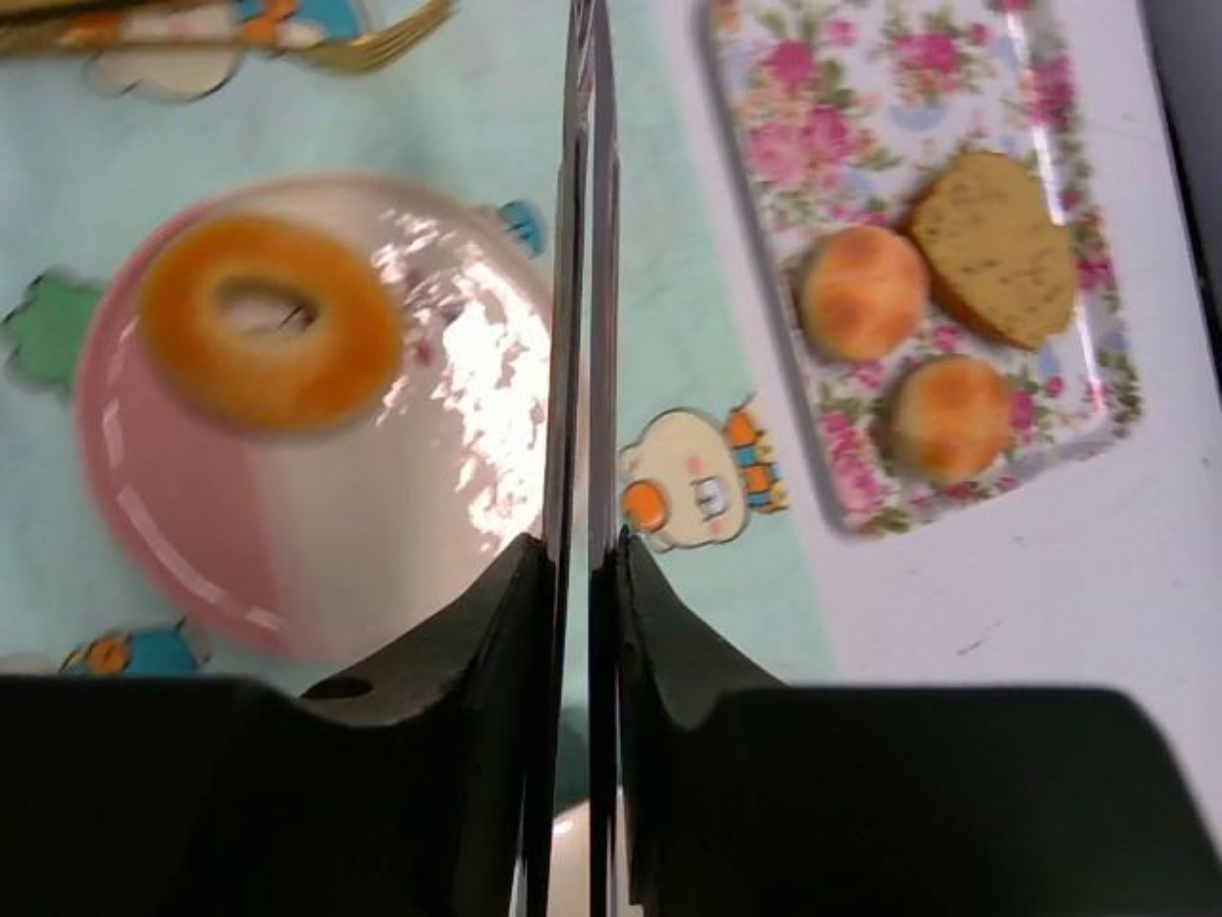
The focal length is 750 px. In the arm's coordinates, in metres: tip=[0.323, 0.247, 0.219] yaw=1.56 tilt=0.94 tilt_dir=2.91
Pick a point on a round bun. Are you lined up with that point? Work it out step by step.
Round bun: pixel (281, 383)
Going straight down, the gripper lands at: (468, 512)
Offset right in the picture ≈ -0.075 m
Offset up in the picture ≈ 0.050 m
Picture right, in the arm's axes = (cos(yaw), sin(yaw)) = (cos(1.56), sin(1.56)) = (0.011, 1.000)
Picture up, in the arm's axes = (-sin(yaw), cos(yaw)) = (-1.000, 0.011)
Move = offset right * picture right + offset up * picture up = -0.075 * (0.011, 1.000) + 0.050 * (-1.000, 0.011) = (-0.051, -0.074) m
Target = tip + move = (0.323, 0.247) + (-0.051, -0.074) = (0.272, 0.173) m
Distance to move = sqrt((-0.051)^2 + (-0.074)^2) = 0.090 m
Lined up (within 0.02 m)? 0.090 >= 0.02, so no
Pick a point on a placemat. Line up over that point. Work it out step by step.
Placemat: pixel (117, 142)
Going straight down, the gripper lands at: (468, 512)
Offset right in the picture ≈ -0.143 m
Offset up in the picture ≈ 0.148 m
Picture right, in the arm's axes = (cos(yaw), sin(yaw)) = (cos(1.56), sin(1.56)) = (0.011, 1.000)
Picture up, in the arm's axes = (-sin(yaw), cos(yaw)) = (-1.000, 0.011)
Move = offset right * picture right + offset up * picture up = -0.143 * (0.011, 1.000) + 0.148 * (-1.000, 0.011) = (-0.150, -0.141) m
Target = tip + move = (0.323, 0.247) + (-0.150, -0.141) = (0.173, 0.106) m
Distance to move = sqrt((-0.150)^2 + (-0.141)^2) = 0.206 m
Lined up before the move (within 0.02 m)? 0.206 >= 0.02, so no
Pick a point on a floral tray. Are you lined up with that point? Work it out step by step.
Floral tray: pixel (854, 96)
Going straight down, the gripper lands at: (468, 512)
Offset right in the picture ≈ 0.198 m
Offset up in the picture ≈ 0.219 m
Picture right, in the arm's axes = (cos(yaw), sin(yaw)) = (cos(1.56), sin(1.56)) = (0.011, 1.000)
Picture up, in the arm's axes = (-sin(yaw), cos(yaw)) = (-1.000, 0.011)
Move = offset right * picture right + offset up * picture up = 0.198 * (0.011, 1.000) + 0.219 * (-1.000, 0.011) = (-0.217, 0.200) m
Target = tip + move = (0.323, 0.247) + (-0.217, 0.200) = (0.106, 0.447) m
Distance to move = sqrt((-0.217)^2 + 0.200^2) = 0.295 m
Lined up (within 0.02 m)? 0.295 >= 0.02, so no
